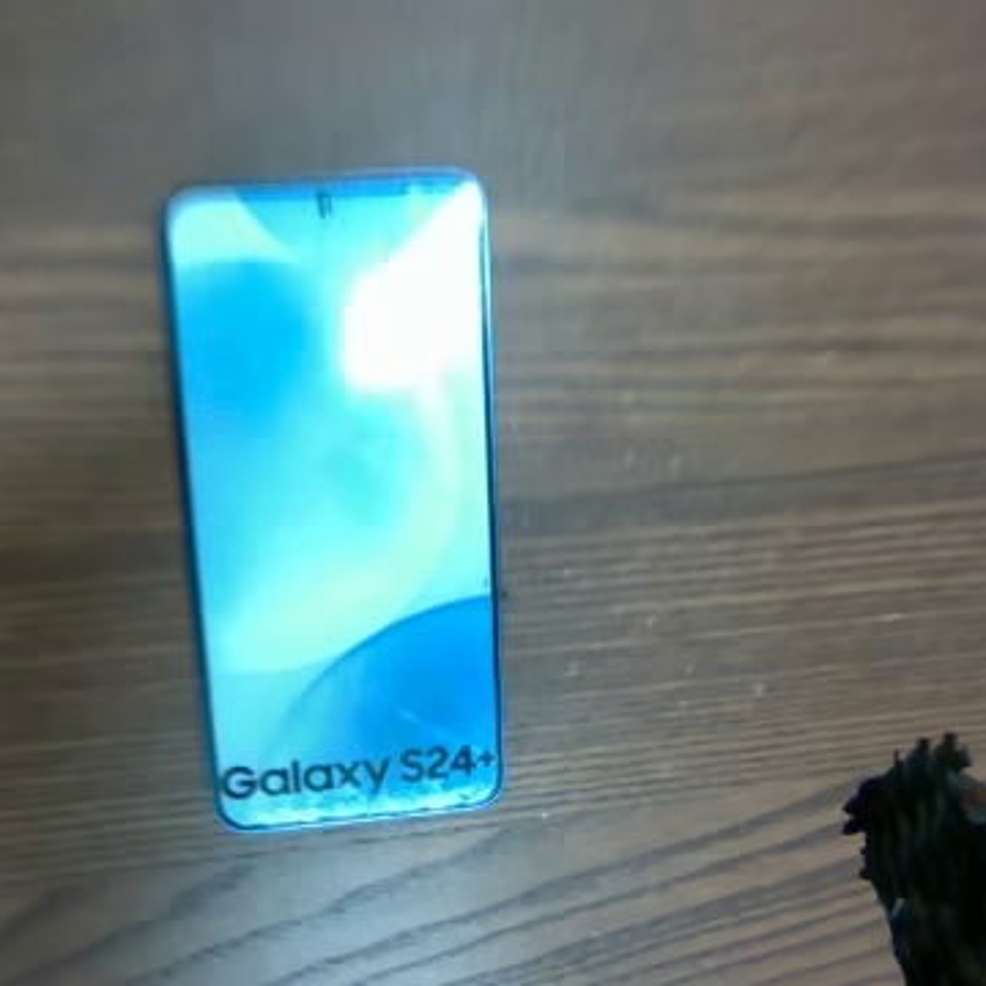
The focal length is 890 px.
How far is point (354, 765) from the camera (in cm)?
22.6
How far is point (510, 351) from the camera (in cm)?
22.4
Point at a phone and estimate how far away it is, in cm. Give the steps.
Pixel: (330, 319)
Endpoints: (322, 180), (366, 816)
Size in the image = sqrt((366 - 322)^2 + (816 - 180)^2) = 638 px
Real size ≈ 15.7 cm
Distance from the camera = focal length * real size / size in the image = 890 * 15.7 / 638 = 21.9 cm
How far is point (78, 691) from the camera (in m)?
0.226
